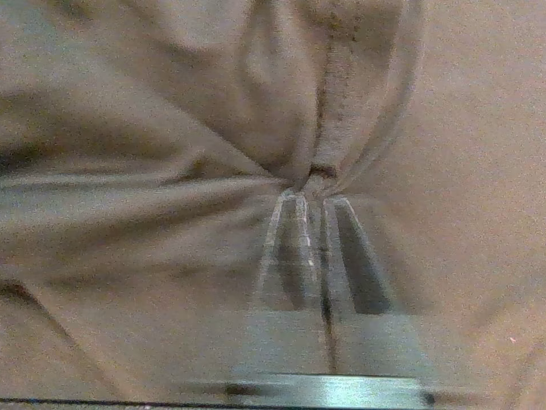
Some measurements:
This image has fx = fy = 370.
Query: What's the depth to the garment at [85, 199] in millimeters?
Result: 115 mm
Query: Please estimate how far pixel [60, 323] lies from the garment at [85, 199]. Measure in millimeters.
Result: 42 mm
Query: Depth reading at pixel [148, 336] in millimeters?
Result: 122 mm
